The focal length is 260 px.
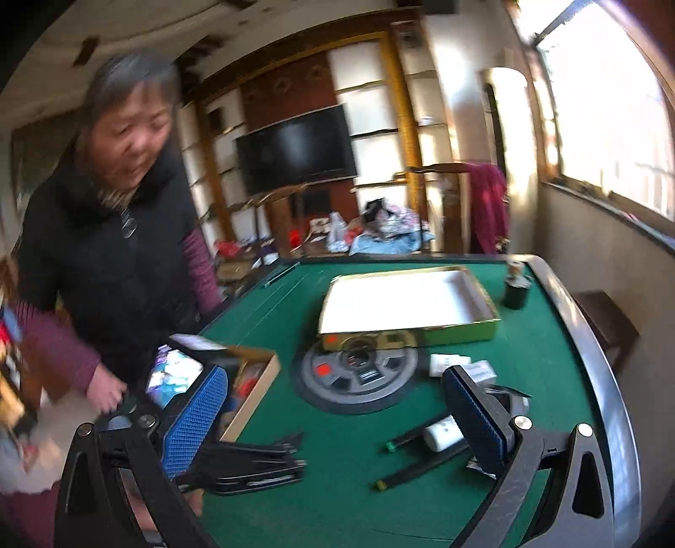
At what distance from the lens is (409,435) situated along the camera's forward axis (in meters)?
0.273

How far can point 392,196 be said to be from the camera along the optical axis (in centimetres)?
216.0

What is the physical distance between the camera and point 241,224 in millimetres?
2877

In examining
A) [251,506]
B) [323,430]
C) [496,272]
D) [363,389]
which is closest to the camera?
[251,506]

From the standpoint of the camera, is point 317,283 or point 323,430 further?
point 317,283

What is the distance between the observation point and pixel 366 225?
209.8 cm

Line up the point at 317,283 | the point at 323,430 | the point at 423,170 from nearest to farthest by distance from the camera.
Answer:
the point at 323,430 → the point at 317,283 → the point at 423,170

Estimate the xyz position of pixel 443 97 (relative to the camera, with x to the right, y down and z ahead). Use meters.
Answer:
(0.862, -1.516, 1.480)

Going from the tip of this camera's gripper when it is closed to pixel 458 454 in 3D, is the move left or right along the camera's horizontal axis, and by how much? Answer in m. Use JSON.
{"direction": "right", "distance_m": 0.144}

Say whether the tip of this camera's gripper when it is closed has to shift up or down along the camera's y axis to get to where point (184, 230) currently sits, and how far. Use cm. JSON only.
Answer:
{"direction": "up", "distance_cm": 17.2}

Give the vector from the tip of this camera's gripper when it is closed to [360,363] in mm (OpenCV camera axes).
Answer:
(44, 82, 279)

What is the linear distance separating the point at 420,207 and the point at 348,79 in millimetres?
1345

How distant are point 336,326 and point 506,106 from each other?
72.72 inches

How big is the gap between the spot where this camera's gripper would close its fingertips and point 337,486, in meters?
0.211

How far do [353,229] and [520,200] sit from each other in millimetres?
1381

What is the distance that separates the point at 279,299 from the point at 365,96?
206.4 centimetres

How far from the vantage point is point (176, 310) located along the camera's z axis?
54.1cm

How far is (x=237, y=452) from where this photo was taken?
15.7 centimetres

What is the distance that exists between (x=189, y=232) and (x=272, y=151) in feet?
6.781

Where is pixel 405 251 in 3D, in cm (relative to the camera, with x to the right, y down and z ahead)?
(50.8, -27.9, 176.3)

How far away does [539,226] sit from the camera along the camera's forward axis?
1.420 meters

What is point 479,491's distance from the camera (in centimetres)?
18.1

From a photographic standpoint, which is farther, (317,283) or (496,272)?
(317,283)

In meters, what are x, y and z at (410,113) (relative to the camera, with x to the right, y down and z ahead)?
(0.626, -1.445, 1.683)

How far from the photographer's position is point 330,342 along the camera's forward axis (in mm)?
439

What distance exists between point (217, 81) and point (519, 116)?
115.45 inches
